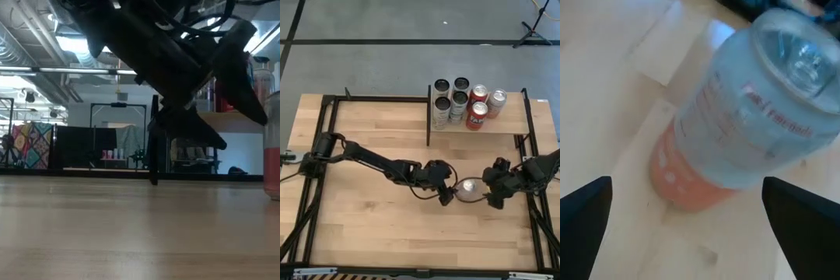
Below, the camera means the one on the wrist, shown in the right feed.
Input: If the gripper were to line up with the can at [754, 117], would it shift left or right? Answer in a sentence.
Output: I'm going with right.
